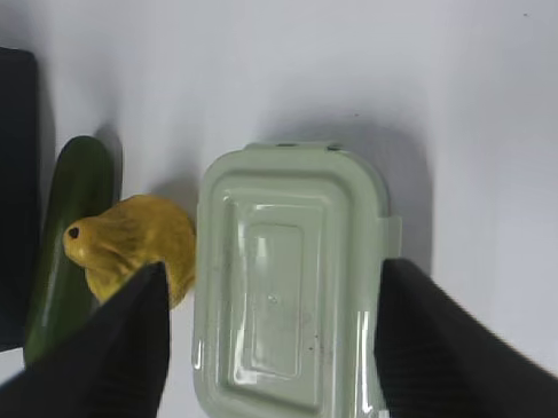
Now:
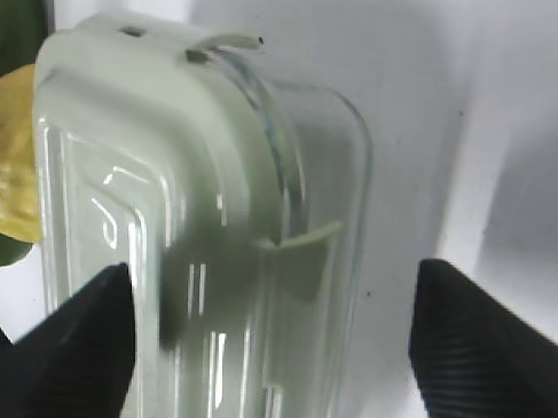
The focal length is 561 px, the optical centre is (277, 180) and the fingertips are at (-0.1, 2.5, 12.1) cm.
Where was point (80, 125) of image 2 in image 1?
[261, 189]
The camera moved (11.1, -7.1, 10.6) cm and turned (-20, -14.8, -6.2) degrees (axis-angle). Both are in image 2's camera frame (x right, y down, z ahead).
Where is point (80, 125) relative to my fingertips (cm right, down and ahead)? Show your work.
In image 1: (261, 189)
Lens distortion: small
Corrected for the turn = (261, 189) rotated by (20, 14.8, 6.2) degrees = (423, -11)
Parallax in x = 423 - 80 = 343 px
Pixels from centre = 423 - 277 = 146 px
Depth = (focal length * move right - pixels from centre * move ahead) / parallax = (561 * 11.1 - 146 * 10.6) / 343 = (6227.1 - 1547.6) / 343 = 4679.5 / 343 = 13.6 cm
Right of the camera = (x - centre x) * depth / focal length = (80 - 277) * 13.6 / 561 = -4.8 cm
Down from the camera = (y - centre y) * depth / focal length = (125 - 180) * 13.6 / 561 = -1.3 cm
From the fingertips = (right, down, depth) - fingertips = (-4.8, -1.3, 13.6) - (-0.1, 2.5, 12.1) = (-4.7, -3.8, 1.5) cm
Would closing now pinch that exact spot? no
